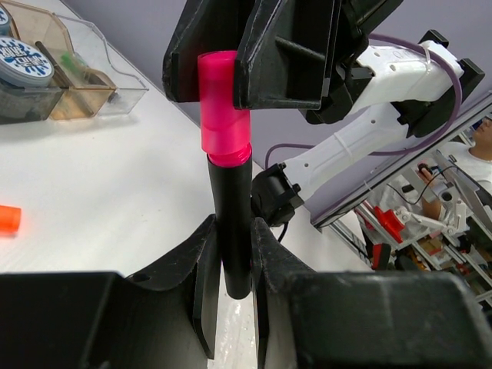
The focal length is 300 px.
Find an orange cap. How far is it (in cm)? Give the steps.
Position in the image: (9, 214)
Edges: (10, 207), (10, 233)
Size in the image = 233 − 207 = 26 px
Real size ≈ 2.5 cm
Distance from the camera = focal length × real size / size in the image = 300 × 2.5 / 26 = 28.8 cm
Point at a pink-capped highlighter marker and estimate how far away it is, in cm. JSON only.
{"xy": [226, 126], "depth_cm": 9.9}
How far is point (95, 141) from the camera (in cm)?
45.3
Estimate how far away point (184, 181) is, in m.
0.55
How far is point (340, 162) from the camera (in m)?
0.47
